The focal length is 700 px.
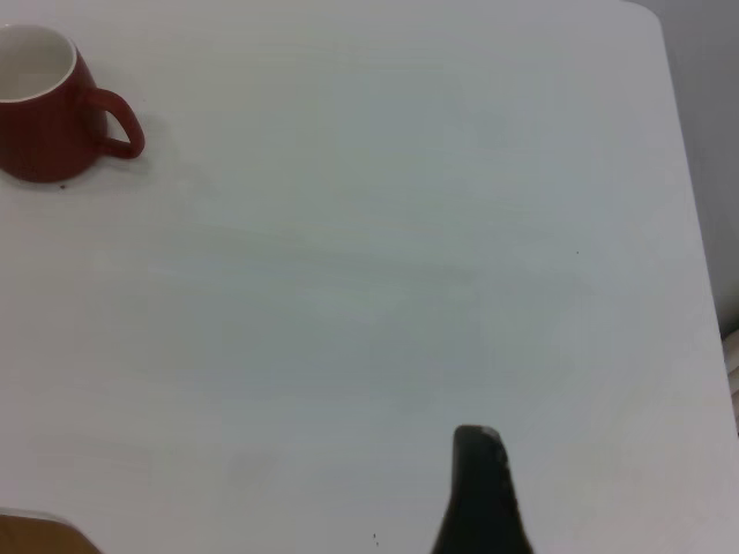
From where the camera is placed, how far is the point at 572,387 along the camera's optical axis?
1.672 ft

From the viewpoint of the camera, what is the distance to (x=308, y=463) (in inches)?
18.39

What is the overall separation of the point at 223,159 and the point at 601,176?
1.054 ft

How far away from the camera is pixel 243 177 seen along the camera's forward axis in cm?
57.5

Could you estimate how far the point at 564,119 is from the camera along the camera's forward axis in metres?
0.637

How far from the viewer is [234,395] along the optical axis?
48.5 centimetres

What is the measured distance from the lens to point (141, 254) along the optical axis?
20.96 inches

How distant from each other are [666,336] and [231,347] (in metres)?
0.326

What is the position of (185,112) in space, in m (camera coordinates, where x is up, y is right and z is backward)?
(0.146, -0.152, -0.603)

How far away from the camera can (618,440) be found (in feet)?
1.618

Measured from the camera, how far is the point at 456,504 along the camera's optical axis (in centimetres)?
9.6

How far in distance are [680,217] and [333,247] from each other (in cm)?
29.4

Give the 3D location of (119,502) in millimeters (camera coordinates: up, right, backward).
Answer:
(-138, -153, -445)

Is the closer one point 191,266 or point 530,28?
point 191,266

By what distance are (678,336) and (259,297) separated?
318 mm

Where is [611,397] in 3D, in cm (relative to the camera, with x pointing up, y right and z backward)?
(-8.3, 17.8, -50.9)

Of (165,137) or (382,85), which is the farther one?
(382,85)

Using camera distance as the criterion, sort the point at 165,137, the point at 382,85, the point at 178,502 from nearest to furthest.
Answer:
the point at 178,502 < the point at 165,137 < the point at 382,85

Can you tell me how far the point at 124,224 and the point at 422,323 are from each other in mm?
241

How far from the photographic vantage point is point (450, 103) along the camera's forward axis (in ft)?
2.083

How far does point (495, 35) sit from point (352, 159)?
211 mm

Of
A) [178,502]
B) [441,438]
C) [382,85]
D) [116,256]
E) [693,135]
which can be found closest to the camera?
[178,502]

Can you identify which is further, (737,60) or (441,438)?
(737,60)
